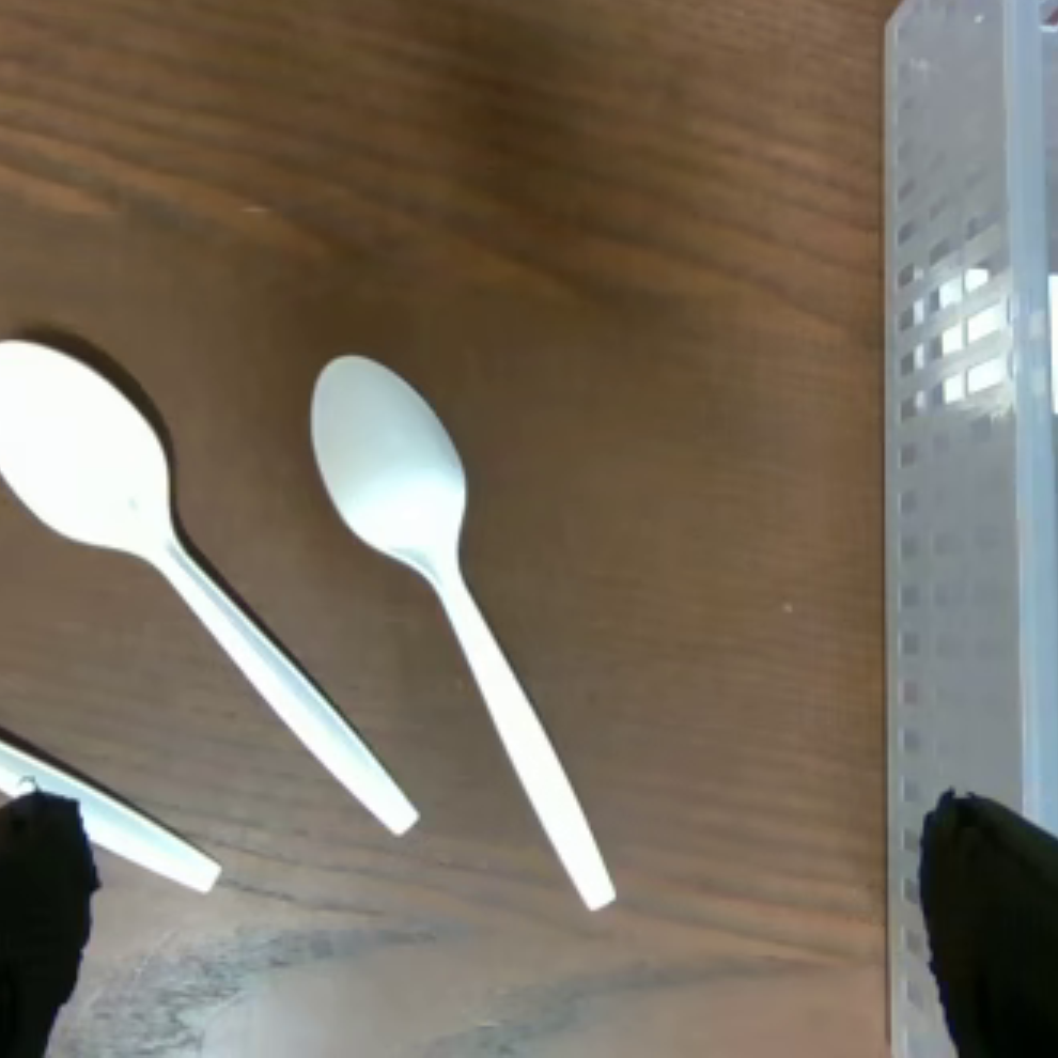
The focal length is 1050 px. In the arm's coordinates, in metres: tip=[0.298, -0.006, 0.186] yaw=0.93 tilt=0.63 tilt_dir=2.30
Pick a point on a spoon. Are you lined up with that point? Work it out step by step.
Spoon: pixel (383, 444)
Where the gripper would land, going straight down: (387, 714)
Offset right in the picture ≈ -0.003 m
Offset up in the picture ≈ 0.075 m
Picture right, in the arm's axes = (cos(yaw), sin(yaw)) = (cos(0.93), sin(0.93)) = (0.598, 0.802)
Picture up, in the arm's axes = (-sin(yaw), cos(yaw)) = (-0.802, 0.598)
Move = offset right × picture right + offset up × picture up = -0.003 × (0.598, 0.802) + 0.075 × (-0.802, 0.598) = (-0.062, 0.042) m
New position = tip + move = (0.298, -0.006) + (-0.062, 0.042) = (0.236, 0.036) m
Distance to move = √((-0.062)² + 0.042²) = 0.075 m
Lined up (within 0.02 m)? 0.075 ≥ 0.02, so no
